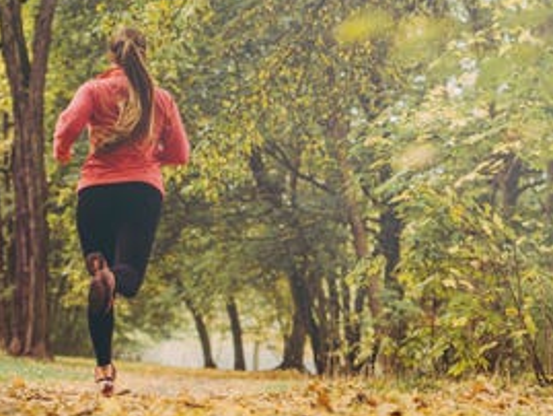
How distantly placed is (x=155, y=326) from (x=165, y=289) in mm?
11473

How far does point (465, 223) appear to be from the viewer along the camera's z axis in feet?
23.4

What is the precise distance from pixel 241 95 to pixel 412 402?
16.7ft

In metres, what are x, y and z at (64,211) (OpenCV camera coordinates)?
(-4.32, 0.05, 19.71)

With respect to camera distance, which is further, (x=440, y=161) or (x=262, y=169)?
(x=262, y=169)

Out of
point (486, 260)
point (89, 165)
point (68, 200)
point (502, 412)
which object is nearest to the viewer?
point (502, 412)

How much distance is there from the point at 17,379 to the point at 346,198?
1136 cm

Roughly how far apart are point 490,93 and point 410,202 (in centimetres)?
406

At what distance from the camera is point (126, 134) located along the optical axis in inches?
218

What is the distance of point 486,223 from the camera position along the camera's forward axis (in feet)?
23.1

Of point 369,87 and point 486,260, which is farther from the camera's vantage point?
point 369,87

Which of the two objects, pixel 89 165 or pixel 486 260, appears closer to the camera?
pixel 89 165

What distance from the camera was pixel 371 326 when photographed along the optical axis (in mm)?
8838

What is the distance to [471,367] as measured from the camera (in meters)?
6.96

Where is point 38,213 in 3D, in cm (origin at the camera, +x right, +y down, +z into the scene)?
(-386, 7, 1570)

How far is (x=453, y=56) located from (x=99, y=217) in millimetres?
6282

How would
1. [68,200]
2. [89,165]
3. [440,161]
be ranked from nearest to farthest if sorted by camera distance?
1. [89,165]
2. [440,161]
3. [68,200]

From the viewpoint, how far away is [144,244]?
5.70m

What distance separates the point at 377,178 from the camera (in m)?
16.9

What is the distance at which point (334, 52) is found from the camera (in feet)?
27.2

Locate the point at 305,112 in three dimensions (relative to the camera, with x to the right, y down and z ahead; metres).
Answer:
(0.29, -0.95, 9.01)

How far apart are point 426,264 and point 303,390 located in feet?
4.90

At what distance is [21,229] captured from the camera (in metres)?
15.8
